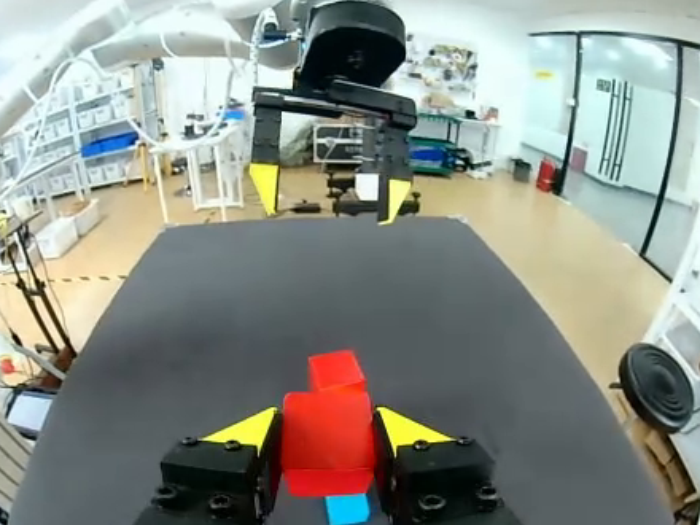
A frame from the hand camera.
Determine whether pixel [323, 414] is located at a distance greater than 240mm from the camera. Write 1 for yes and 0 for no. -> 0
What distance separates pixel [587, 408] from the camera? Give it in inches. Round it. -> around 12in
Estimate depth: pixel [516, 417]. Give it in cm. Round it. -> around 30cm
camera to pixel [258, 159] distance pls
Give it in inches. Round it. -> around 9in
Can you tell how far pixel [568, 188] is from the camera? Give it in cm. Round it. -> around 371cm
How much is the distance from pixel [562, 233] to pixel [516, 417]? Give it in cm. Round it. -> around 310cm
